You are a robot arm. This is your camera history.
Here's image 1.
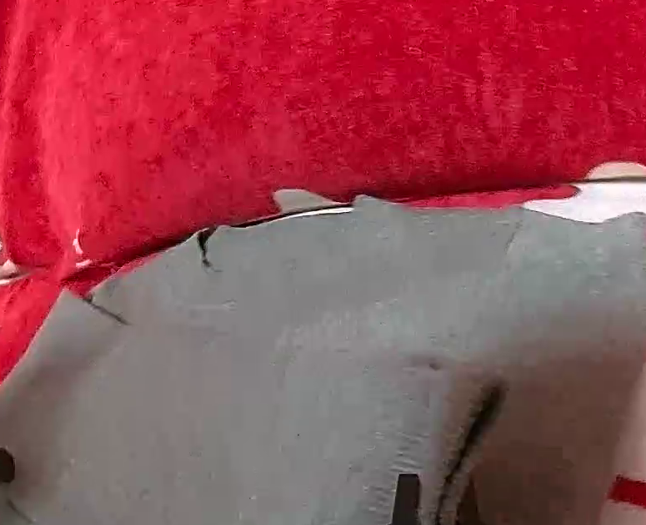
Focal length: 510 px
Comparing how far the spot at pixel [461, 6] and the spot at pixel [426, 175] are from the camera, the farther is the spot at pixel [426, 175].
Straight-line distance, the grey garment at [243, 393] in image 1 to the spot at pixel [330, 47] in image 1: 17.2 cm.
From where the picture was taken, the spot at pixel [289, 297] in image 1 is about 27.7 cm away.
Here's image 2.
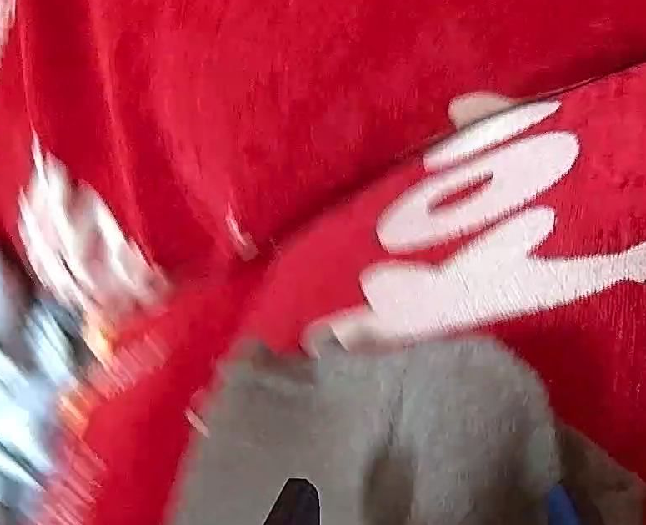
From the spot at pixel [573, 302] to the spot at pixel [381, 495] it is 10.4 cm.
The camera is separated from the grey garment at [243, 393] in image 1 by 22.5 cm.
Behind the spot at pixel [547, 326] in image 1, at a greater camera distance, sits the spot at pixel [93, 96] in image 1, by 15.8 cm.
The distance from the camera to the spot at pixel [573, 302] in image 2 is 18.2 cm.
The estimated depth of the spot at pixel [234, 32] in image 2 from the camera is 32.5 cm.
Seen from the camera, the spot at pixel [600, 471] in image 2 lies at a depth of 11.7 cm.
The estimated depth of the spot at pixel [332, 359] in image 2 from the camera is 23.6 cm.
